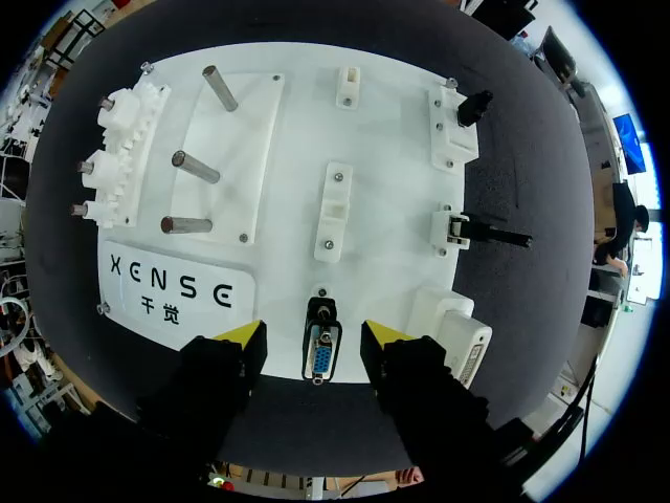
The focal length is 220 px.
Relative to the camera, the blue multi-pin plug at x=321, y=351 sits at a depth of 91 mm.
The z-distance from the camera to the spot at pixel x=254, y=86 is 118 mm.
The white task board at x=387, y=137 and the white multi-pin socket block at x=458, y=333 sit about 128 mm from each other.
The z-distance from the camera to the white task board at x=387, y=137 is 132 mm.
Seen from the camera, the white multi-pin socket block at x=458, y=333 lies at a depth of 95 mm.
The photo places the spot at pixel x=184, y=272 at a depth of 128 mm.
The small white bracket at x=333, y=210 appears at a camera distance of 127 mm.
